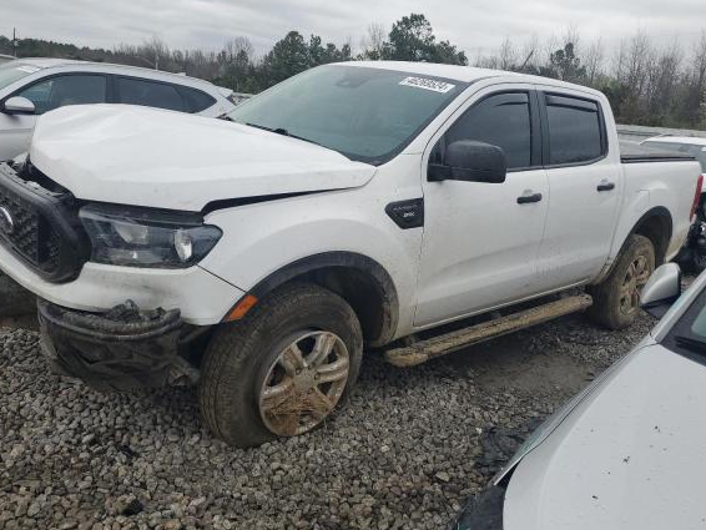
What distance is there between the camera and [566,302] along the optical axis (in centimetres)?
446

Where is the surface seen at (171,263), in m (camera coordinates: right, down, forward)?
(-0.68, 0.00, 2.42)

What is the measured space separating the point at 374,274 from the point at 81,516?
62.3 inches

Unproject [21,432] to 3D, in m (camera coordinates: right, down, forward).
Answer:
(-1.51, 0.76, 2.94)

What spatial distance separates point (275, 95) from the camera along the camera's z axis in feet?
13.4

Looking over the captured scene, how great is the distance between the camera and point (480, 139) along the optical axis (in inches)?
142

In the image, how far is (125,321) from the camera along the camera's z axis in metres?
2.36

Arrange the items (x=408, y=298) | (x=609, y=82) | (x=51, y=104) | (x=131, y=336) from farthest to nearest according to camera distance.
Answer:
(x=609, y=82)
(x=51, y=104)
(x=408, y=298)
(x=131, y=336)

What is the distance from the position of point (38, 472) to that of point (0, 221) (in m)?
1.12

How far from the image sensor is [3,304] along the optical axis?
281 centimetres

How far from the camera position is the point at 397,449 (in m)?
3.14

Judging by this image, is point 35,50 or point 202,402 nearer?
point 202,402

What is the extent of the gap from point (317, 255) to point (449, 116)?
3.72ft

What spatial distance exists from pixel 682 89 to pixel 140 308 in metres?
39.3

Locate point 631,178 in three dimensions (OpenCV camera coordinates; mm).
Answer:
(2046, -632, 4706)

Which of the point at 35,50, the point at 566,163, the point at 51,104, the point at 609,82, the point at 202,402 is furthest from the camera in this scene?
the point at 35,50

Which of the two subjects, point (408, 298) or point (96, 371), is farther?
point (408, 298)

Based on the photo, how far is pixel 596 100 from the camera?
15.3 feet

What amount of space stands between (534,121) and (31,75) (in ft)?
17.0

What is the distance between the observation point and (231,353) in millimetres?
2674

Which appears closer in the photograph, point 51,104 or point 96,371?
point 96,371

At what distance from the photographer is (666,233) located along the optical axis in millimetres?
5292

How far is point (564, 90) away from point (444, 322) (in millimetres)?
1899
